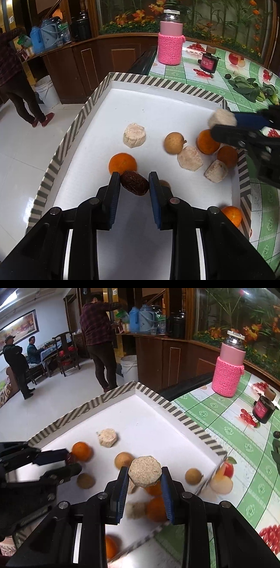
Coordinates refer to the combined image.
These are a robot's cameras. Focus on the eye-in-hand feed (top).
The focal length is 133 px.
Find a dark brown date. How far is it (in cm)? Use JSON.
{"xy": [134, 182], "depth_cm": 11.3}
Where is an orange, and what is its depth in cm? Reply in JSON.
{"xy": [121, 163], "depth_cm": 13.3}
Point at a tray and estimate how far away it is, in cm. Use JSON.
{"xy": [88, 103], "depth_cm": 17.0}
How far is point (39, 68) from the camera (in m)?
1.24
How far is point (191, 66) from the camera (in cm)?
36.1
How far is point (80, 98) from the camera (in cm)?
138.7
